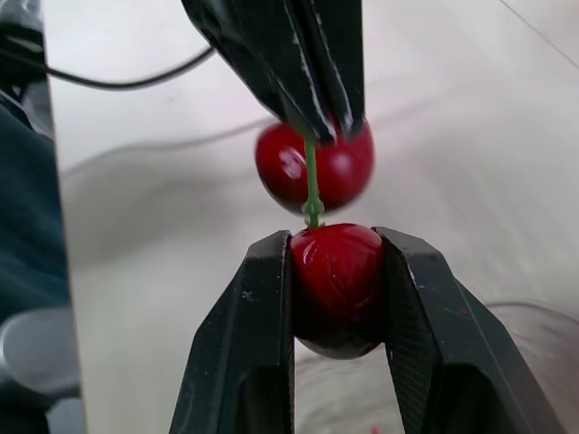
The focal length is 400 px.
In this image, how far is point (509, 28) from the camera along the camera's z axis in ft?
1.017

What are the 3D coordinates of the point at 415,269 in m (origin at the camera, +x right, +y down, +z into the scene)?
(0.022, 0.009, 0.070)

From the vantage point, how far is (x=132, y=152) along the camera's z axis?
31.5 centimetres

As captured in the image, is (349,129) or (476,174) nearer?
(349,129)

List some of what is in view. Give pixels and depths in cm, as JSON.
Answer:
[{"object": "green stem", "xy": [312, 184], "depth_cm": 9.1}, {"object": "clamped cherry", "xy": [337, 287], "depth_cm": 7.9}]

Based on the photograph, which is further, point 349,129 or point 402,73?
point 402,73

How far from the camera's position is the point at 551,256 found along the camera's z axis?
225 millimetres

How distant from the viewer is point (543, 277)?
22.0 centimetres

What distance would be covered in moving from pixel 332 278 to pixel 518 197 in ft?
0.701

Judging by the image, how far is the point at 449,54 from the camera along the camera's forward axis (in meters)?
0.307

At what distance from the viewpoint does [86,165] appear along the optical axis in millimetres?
318

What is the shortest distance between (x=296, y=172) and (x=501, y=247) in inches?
7.34

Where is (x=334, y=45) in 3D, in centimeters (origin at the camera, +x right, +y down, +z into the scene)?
(0.8, -3.0, 7.0)

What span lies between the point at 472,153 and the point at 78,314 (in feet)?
0.906

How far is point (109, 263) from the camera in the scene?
27.3cm

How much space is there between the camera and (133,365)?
23.8cm

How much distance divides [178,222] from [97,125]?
128 millimetres

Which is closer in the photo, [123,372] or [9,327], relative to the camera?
[123,372]
